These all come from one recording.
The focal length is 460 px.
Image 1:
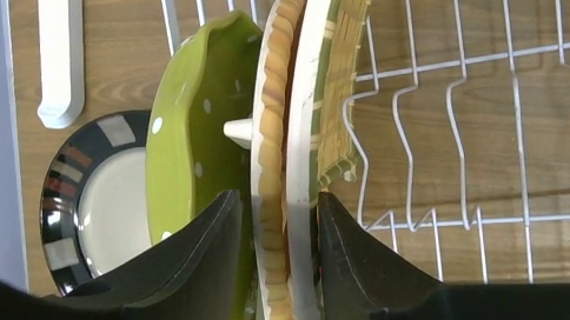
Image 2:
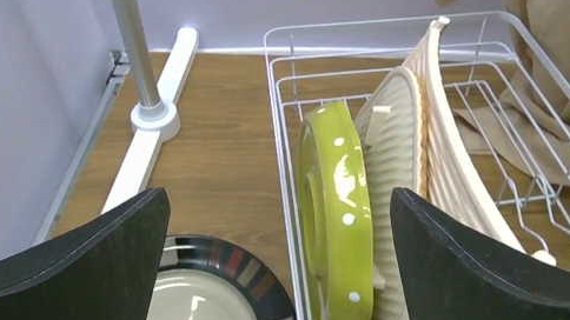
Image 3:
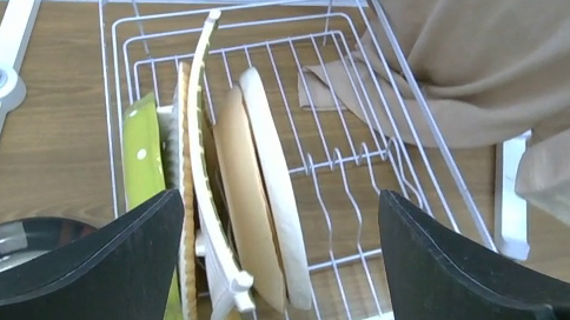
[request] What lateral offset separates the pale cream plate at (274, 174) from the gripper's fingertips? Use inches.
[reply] left by 0.4
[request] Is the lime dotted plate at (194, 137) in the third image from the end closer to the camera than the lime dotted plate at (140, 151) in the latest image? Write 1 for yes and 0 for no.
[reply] 1
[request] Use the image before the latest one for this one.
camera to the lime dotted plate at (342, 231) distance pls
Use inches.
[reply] 10.7
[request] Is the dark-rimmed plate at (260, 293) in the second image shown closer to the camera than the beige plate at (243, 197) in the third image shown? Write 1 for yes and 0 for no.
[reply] 0
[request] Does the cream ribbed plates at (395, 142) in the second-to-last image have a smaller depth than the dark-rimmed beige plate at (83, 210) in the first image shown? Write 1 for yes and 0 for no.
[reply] 1
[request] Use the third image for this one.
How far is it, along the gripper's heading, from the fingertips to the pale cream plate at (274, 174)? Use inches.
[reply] 3.9
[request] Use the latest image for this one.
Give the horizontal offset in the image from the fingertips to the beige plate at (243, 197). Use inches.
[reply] left by 1.3
